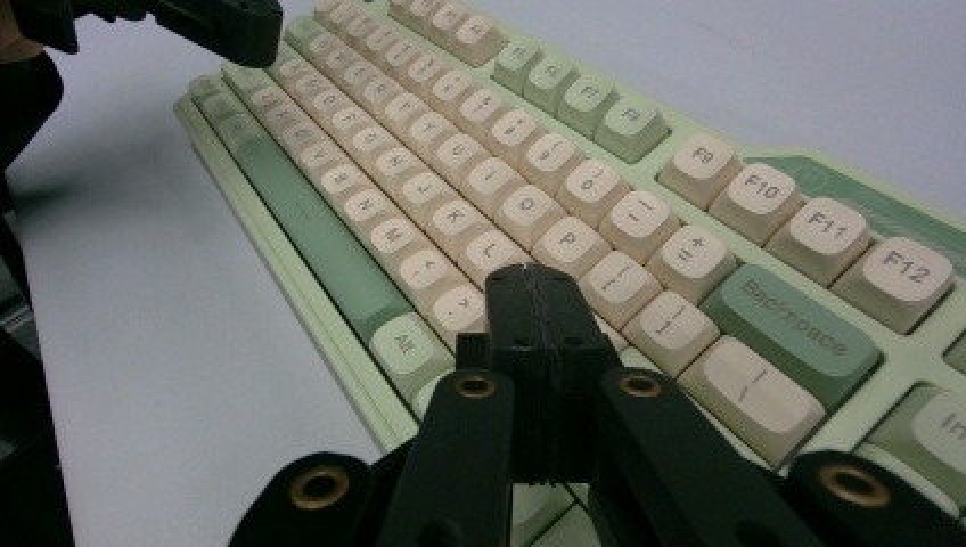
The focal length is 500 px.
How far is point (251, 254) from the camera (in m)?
0.21
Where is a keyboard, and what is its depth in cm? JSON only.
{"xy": [431, 153], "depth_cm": 18.1}
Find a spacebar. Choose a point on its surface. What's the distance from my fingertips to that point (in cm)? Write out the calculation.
Where the fingertips would meet: at (521, 302), depth ≈ 11.2 cm
Spacebar: at (370, 301), depth ≈ 14.8 cm
Forward = object depth - fingertip depth = 14.8 - 11.2 = 3.6 cm
Right of the fingertips ≈ -4.2 cm
Down from the fingertips ≈ 0.2 cm
Straight-line distance = √(forward² + right² + down²) = √(3.6² + (-4.2)² + 0.2²) = 5.5 cm
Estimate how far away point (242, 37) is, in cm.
16.8
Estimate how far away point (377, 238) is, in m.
0.16
